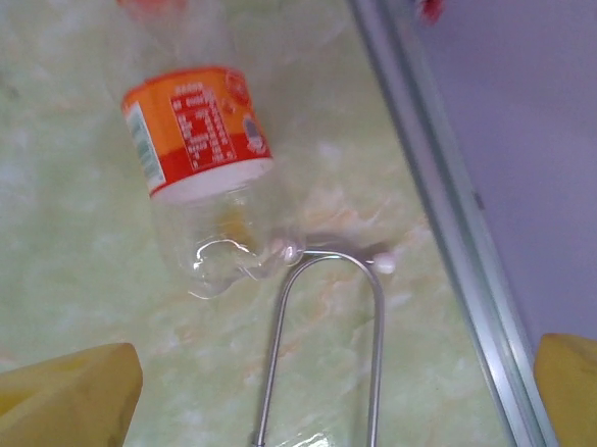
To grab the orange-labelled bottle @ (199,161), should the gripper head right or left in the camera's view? left
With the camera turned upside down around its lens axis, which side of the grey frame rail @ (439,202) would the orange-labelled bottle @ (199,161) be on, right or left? right
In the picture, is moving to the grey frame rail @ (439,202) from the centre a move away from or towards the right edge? towards
